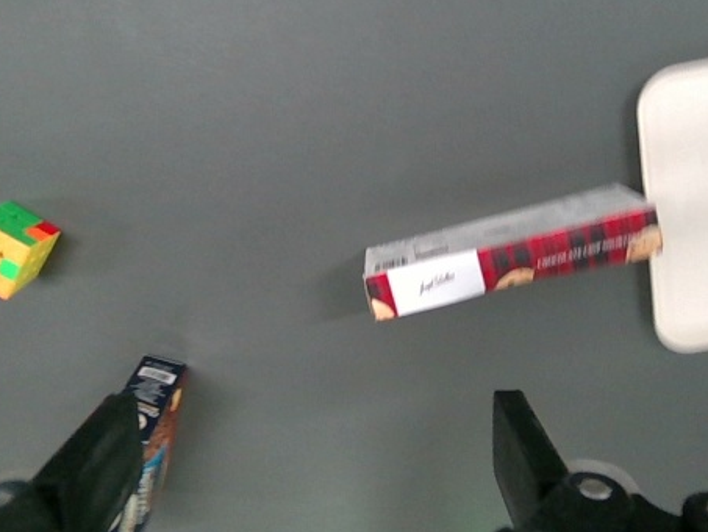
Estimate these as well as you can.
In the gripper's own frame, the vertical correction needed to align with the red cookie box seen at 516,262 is 0.048 m down.
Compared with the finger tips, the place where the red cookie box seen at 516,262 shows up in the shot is higher.
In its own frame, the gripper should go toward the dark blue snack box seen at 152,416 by 0.161 m left and 0.191 m down.
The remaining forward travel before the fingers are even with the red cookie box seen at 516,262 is 0.305 m.
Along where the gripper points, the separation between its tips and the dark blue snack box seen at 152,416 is 0.329 m.
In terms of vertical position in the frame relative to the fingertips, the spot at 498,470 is further down.
